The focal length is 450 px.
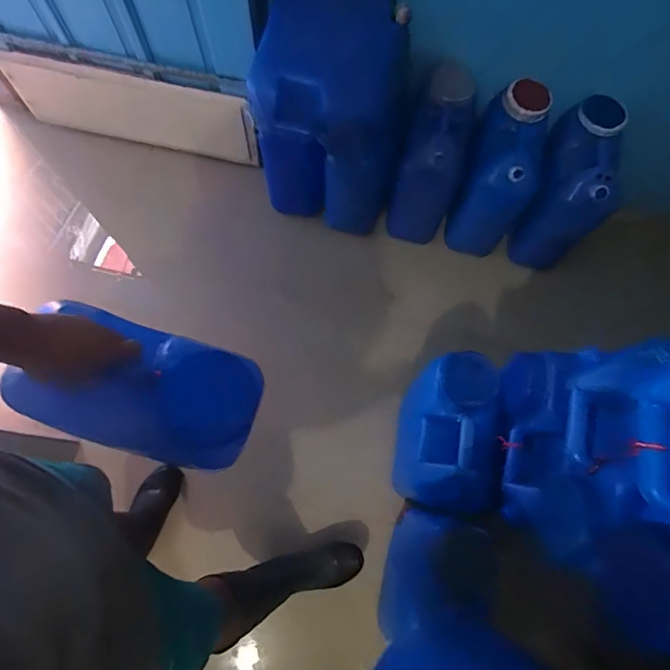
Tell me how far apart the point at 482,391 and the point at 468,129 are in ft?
2.569

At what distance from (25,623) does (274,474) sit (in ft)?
3.238

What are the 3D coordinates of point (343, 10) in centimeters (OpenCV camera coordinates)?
(2.1, -75.9, 104.3)

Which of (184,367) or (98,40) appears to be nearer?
(184,367)

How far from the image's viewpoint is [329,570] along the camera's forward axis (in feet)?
3.555

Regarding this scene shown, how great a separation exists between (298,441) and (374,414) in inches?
9.17

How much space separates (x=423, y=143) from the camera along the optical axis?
3.865 feet

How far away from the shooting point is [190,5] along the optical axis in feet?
3.490

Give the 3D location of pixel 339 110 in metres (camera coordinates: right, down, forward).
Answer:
(0.011, -0.571, 1.134)

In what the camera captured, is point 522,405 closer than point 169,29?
Yes

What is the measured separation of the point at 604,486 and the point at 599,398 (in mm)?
120

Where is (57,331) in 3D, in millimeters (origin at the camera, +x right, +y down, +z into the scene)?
(-307, -4, 493)

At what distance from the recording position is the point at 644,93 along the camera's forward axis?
1.302 metres

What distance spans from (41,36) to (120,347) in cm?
125.8

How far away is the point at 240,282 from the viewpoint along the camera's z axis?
1579 mm

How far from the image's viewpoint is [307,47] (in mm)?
1041

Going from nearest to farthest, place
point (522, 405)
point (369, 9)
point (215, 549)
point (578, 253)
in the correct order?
point (522, 405)
point (369, 9)
point (215, 549)
point (578, 253)

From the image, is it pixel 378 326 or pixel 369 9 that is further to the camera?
pixel 378 326

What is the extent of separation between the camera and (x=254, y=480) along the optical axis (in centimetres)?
126.3

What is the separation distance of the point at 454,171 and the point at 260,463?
40.24 inches

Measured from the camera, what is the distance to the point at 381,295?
1499mm

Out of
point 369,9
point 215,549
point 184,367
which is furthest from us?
point 215,549

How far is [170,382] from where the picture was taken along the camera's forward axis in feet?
1.965
